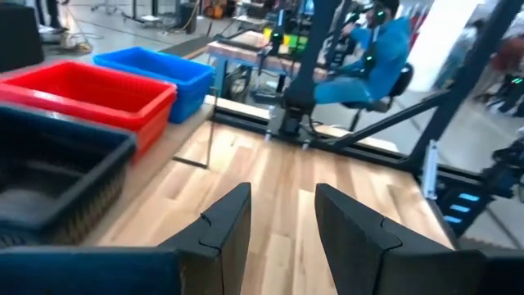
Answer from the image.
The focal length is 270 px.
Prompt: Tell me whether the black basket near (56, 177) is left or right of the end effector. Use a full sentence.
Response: To line up with the black basket near (56, 177), the gripper must shift left.

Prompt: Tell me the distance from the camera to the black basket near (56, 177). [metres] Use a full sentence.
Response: The depth of the black basket near (56, 177) is 0.257 m.

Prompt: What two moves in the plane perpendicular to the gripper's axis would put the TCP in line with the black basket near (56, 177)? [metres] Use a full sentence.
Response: To line the gripper up with the black basket near (56, 177) in its own frame, it should move 0.214 m to the left and 0.058 m down.

